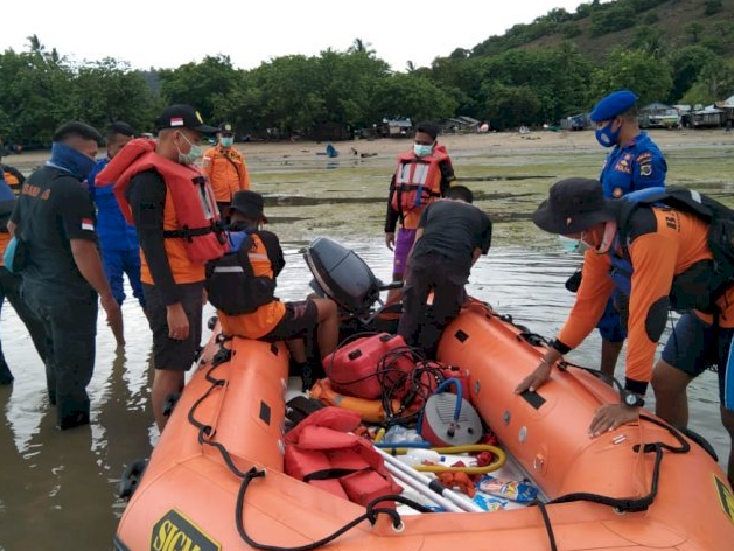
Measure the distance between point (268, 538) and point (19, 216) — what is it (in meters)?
2.53

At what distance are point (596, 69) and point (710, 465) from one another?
52356 millimetres

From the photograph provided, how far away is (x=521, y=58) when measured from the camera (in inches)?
1839

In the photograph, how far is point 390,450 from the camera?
2.98 meters

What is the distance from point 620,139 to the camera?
11.4ft

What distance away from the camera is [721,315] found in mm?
2438

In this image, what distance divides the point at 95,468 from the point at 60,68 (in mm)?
42505

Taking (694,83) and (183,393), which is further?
(694,83)

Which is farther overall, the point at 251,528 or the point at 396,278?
the point at 396,278

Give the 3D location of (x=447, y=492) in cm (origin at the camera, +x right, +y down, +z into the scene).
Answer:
(31, 84, 250)

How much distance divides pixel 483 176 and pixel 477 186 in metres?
2.66

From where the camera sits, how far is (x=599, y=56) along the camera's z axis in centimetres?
7496

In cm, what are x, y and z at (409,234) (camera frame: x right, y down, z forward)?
(35, -35, 539)

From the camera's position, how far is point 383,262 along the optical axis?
7.29m

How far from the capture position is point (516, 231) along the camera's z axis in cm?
894

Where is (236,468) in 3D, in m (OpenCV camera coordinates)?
(-0.43, 0.63, 2.06)

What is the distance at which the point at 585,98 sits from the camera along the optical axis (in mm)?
45449

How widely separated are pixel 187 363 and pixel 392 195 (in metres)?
2.99

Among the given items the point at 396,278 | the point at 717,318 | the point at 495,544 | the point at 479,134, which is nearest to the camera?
the point at 495,544

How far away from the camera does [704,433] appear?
329 cm

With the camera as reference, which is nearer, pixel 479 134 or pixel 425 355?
pixel 425 355

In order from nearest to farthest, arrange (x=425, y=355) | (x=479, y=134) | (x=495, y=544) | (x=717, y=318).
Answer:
(x=495, y=544)
(x=717, y=318)
(x=425, y=355)
(x=479, y=134)

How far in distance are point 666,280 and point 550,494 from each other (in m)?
0.97
